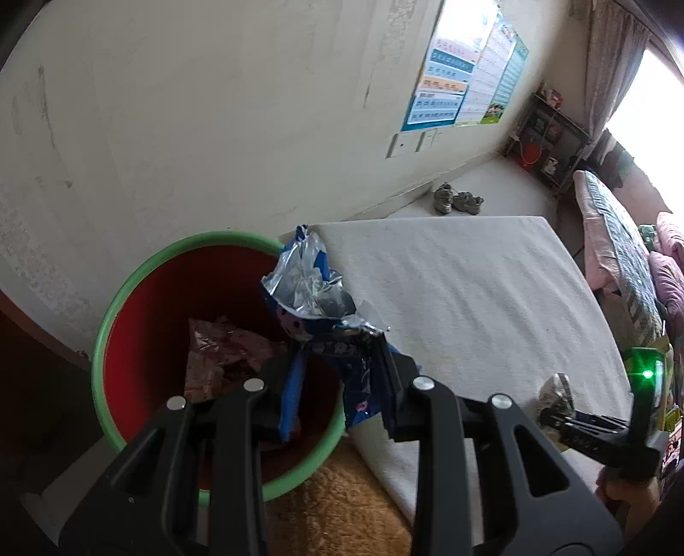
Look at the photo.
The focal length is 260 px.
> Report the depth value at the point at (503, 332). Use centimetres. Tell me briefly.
The camera sees the point at (503, 332) at a depth of 27.2 centimetres.
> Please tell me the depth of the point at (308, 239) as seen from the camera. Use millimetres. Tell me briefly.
Measured from the camera, the point at (308, 239) is 124 millimetres away.
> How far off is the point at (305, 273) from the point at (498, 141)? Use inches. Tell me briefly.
The estimated distance from the point at (305, 273) to the point at (498, 141) is 85.6 inches.
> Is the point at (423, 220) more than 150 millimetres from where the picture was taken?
yes
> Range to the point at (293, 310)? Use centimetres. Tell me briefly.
From the lens, the point at (293, 310) is about 10.1 centimetres away.
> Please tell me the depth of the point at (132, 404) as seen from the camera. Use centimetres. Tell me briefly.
Looking through the camera, the point at (132, 404) is about 17.7 centimetres away.
